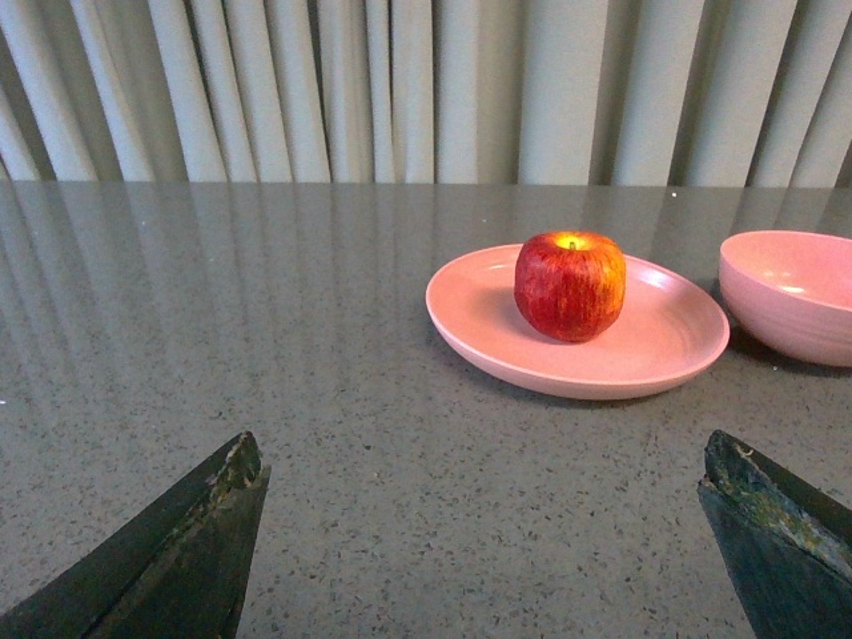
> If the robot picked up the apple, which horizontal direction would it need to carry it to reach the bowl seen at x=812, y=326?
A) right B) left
A
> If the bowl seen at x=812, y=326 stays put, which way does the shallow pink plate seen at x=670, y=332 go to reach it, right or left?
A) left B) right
B
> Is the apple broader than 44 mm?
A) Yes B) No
A
